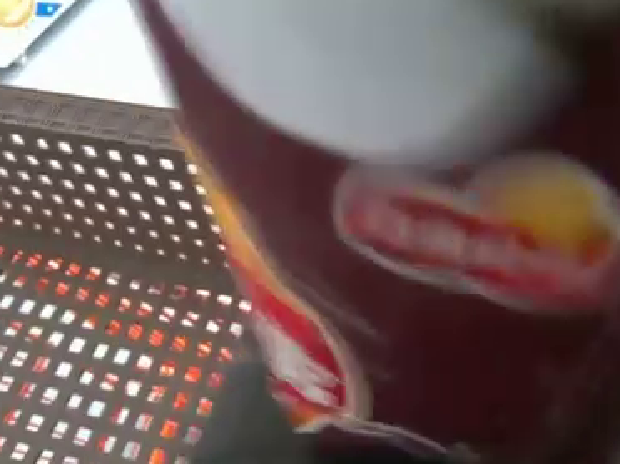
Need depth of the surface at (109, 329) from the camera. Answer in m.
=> 0.250 metres
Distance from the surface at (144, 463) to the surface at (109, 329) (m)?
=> 0.061 metres
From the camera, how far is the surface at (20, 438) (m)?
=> 0.233 metres
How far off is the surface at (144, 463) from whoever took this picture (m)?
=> 0.218 metres
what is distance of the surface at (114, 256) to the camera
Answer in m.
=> 0.266 metres
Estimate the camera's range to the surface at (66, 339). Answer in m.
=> 0.251 metres
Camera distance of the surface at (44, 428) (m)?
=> 0.233 metres
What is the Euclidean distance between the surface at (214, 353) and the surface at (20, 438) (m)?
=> 0.083 metres
